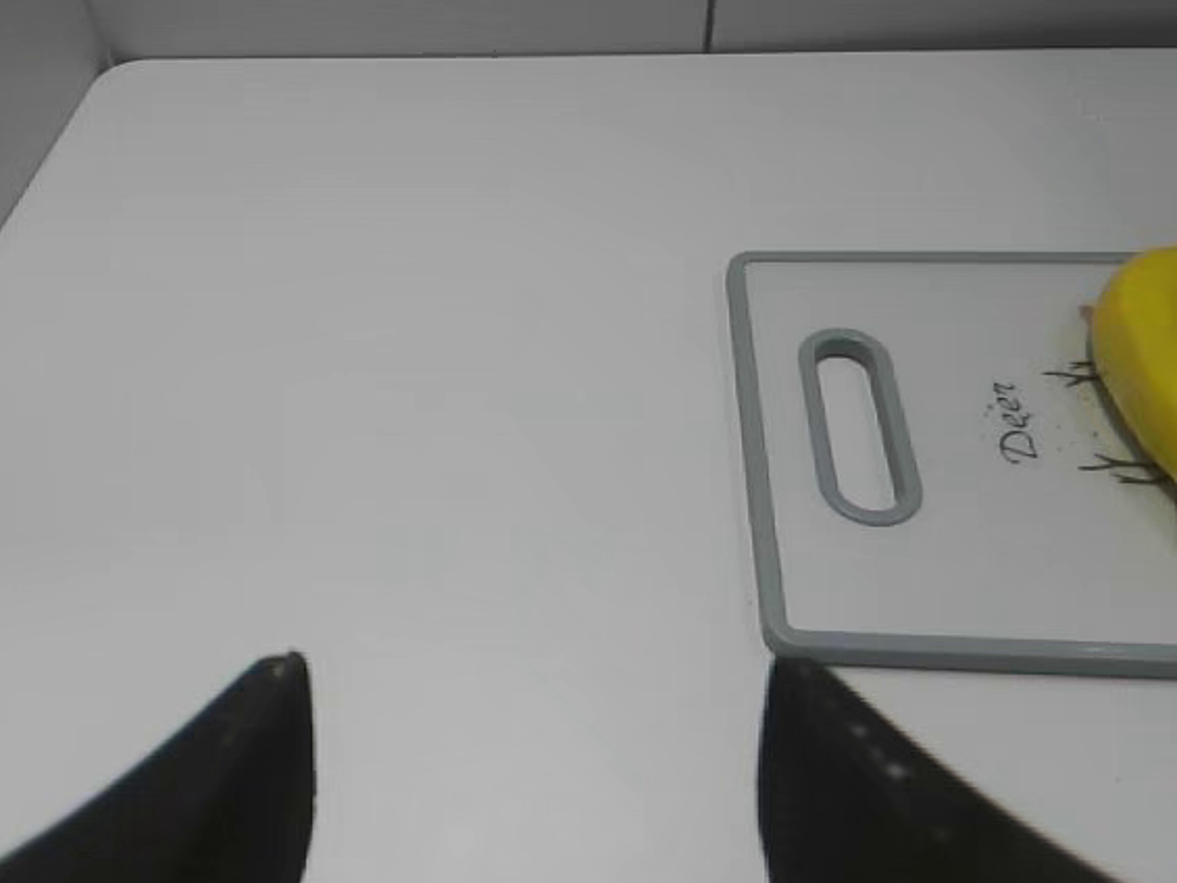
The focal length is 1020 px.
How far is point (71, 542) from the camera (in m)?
0.42
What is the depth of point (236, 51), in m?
0.69
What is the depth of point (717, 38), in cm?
67.9
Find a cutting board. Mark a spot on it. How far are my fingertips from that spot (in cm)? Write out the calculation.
Where the fingertips would meet: at (534, 759), depth ≈ 12.0 cm
Cutting board: at (975, 517), depth ≈ 39.9 cm
Ahead = object depth - fingertip depth = 39.9 - 12.0 = 27.9 cm
Right of the fingertips ≈ 17.7 cm
Down from the fingertips ≈ -1.2 cm
Straight-line distance = √(ahead² + right² + down²) = √(27.9² + 17.7² + (-1.2)²) = 33.1 cm
